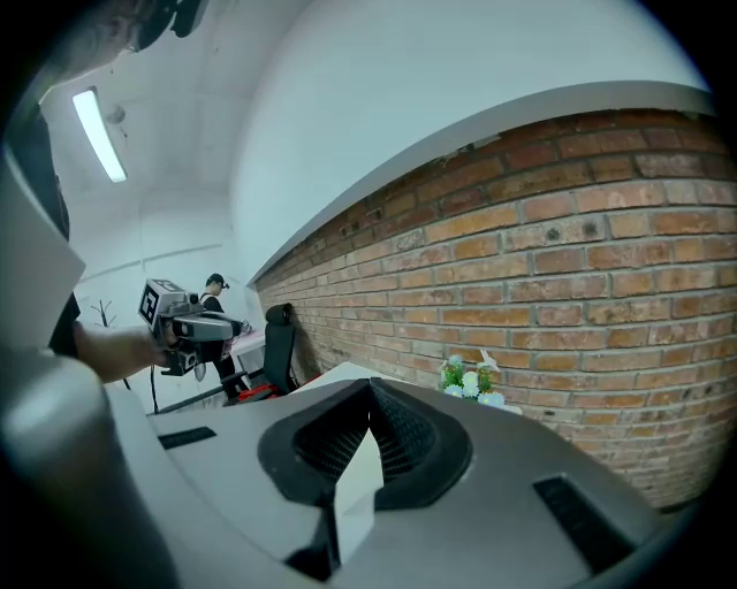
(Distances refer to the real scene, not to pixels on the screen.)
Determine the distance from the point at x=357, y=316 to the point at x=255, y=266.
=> ~1256 millimetres
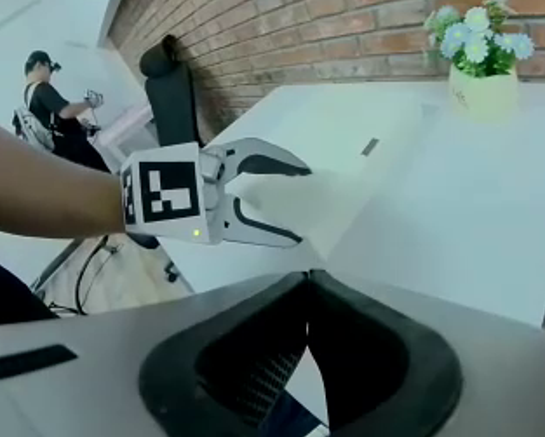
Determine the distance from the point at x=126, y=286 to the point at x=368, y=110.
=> ~1952 millimetres
